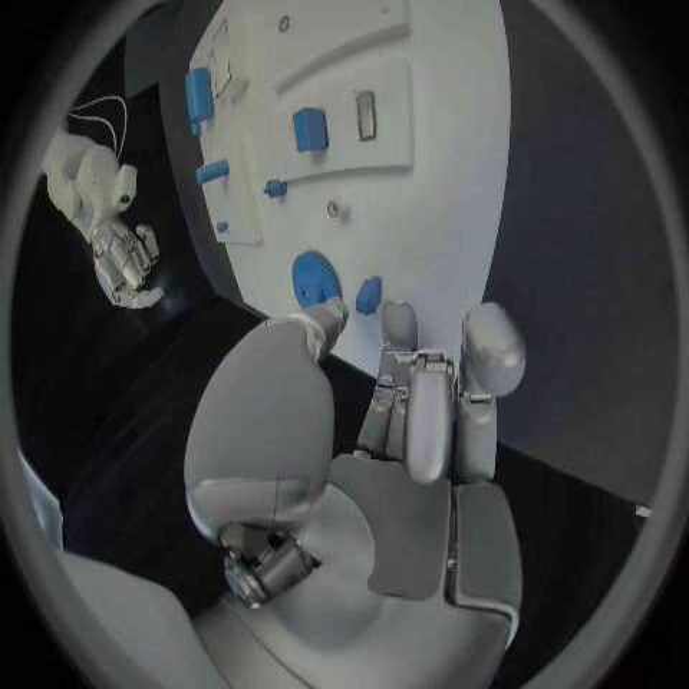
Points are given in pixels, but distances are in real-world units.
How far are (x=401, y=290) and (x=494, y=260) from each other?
6.9cm

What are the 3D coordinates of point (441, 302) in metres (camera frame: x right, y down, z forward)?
(0.067, -0.025, 0.126)

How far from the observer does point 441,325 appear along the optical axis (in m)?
0.13

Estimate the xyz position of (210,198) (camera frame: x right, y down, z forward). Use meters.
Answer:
(-0.212, -0.184, 0.225)

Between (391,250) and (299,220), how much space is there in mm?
92

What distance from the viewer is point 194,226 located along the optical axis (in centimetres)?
38.3

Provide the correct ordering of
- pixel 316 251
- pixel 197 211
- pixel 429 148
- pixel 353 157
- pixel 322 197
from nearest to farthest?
pixel 429 148, pixel 353 157, pixel 322 197, pixel 316 251, pixel 197 211

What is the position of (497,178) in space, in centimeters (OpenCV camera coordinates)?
(7.9, -7.0, 6.8)

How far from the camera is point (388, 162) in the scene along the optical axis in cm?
9.4

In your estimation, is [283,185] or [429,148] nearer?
[429,148]

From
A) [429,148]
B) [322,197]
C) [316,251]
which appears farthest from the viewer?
[316,251]

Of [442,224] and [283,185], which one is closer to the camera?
[442,224]

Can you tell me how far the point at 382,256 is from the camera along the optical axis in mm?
137

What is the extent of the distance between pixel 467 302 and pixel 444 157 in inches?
2.90

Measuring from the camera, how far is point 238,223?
0.705 feet

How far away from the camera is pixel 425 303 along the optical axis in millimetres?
134

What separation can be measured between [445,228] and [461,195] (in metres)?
0.02

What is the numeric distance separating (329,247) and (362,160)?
0.07 metres

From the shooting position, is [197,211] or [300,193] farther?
[197,211]

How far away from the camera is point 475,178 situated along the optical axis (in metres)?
0.07

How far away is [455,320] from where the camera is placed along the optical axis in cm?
12.5

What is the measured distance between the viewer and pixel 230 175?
17.5 cm

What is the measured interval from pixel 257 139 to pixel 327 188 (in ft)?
0.33
